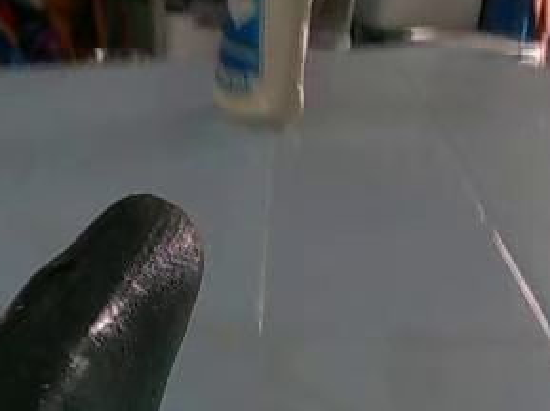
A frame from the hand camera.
Which of pixel (467, 187) and pixel (273, 391) is the camera farther from? Reply in plain English. Answer: That's pixel (467, 187).
Pixel (307, 381) is how far from the camera? I need it in inches. Reply in plain English. Answer: Looks like 9.3 inches.
Between pixel (307, 381) and pixel (467, 187), what's the distance? I need it in inches. Reply in plain English. Answer: roughly 7.7 inches
I want to know how far pixel (259, 360) is from the camera. I need it in inches. Reply in plain English. Answer: Close to 9.6 inches.
Depth difference? pixel (520, 370) vs. pixel (103, 406). I need it in inches. Reply in plain English. Answer: Approximately 7.0 inches.
Depth reading at pixel (35, 406)? I need it in inches. Reply in plain English. Answer: 2.6 inches from the camera.
Estimate how far pixel (273, 391) lies from pixel (520, 370) in the physical scene. I need it in inches. Reply in plain English. Answer: Close to 3.4 inches.
